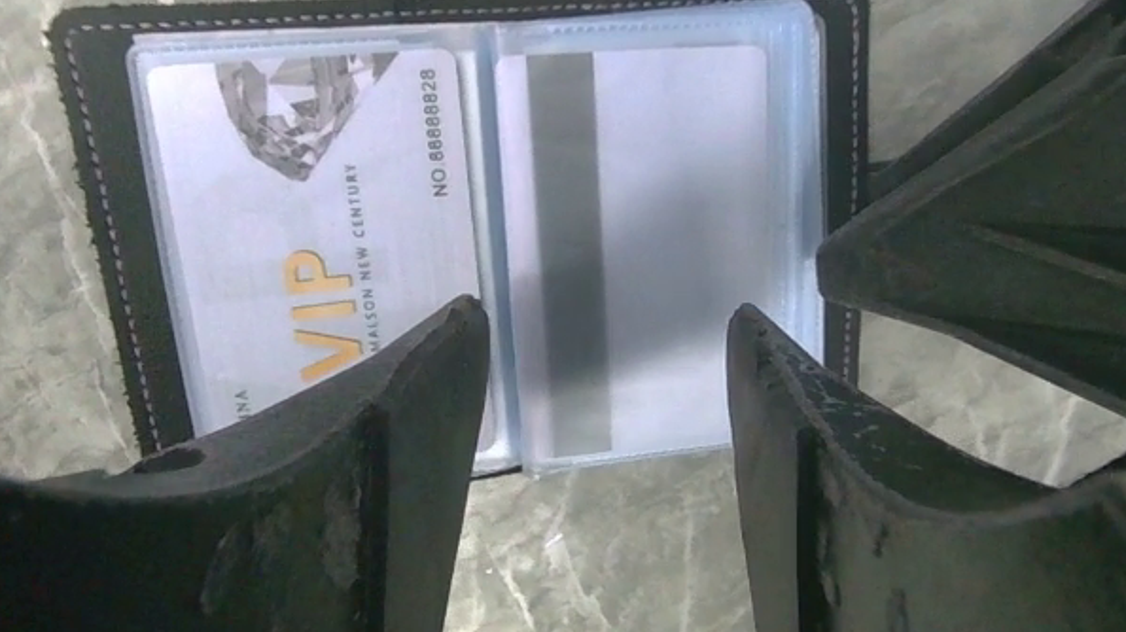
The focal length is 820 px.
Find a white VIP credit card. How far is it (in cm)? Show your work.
Position in the image: (303, 144)
Endpoints: (161, 245), (472, 214)
Apparent span = √((472 − 161)² + (245 − 214)²) = 313 px
Physical span ≈ 5.8 cm
Distance = focal length × physical span / apparent span = 820 × 5.8 / 313 = 15.2 cm
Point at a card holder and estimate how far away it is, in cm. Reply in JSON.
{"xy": [578, 158], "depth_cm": 16.5}
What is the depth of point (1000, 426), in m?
0.22
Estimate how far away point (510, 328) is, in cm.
17.0
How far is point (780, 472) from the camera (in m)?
0.09
